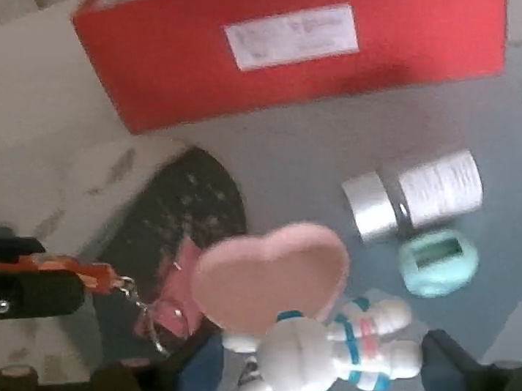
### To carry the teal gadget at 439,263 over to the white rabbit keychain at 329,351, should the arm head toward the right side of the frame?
no

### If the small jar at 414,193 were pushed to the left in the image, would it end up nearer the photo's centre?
yes

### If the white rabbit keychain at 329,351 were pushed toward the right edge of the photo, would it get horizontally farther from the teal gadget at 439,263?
no

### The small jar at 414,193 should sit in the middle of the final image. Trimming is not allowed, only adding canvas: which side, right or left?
right

